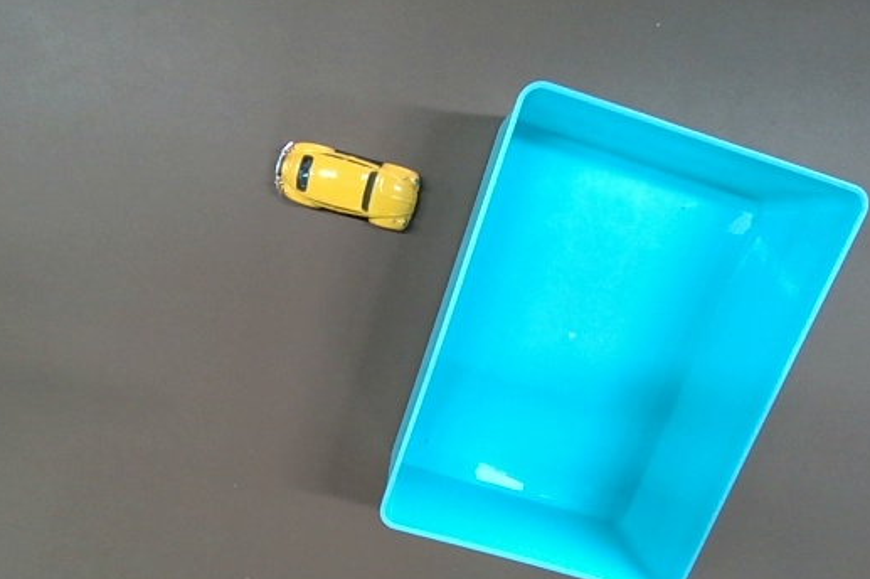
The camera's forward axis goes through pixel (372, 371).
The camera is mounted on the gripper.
- Hey, could you tell me where the yellow beetle car sits relative to the gripper camera? Give me x, y, z in centimeters, with the axes defined as x right, y down, z forward.
= (-4.0, -14.7, 48.8)
